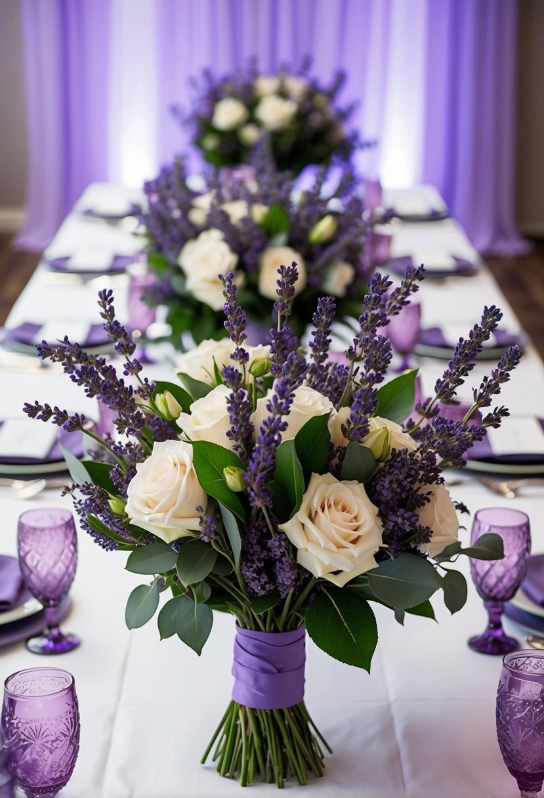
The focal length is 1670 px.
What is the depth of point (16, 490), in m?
2.007
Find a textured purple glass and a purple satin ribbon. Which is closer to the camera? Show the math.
Textured purple glass: pixel (500, 573), depth ≈ 167.9 cm
Purple satin ribbon: pixel (269, 668), depth ≈ 142.9 cm
Comparison: 142.9 < 167.9
Closer to the camera: purple satin ribbon
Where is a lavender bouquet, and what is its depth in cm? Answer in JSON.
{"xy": [281, 499], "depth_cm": 136.1}
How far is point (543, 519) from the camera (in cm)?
196.6
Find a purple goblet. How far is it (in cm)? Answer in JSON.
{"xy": [48, 569], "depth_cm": 165.2}
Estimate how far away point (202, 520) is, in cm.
133.6
